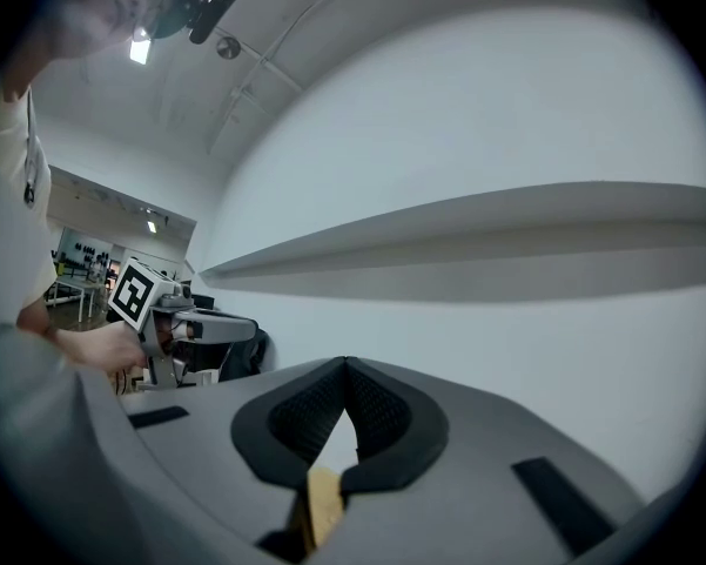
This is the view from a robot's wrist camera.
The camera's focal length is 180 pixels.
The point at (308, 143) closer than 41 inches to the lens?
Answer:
yes
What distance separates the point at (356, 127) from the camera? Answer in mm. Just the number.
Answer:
453
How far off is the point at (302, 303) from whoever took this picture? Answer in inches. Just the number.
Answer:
27.0
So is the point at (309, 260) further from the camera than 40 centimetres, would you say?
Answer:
yes
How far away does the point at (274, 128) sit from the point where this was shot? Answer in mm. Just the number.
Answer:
1229
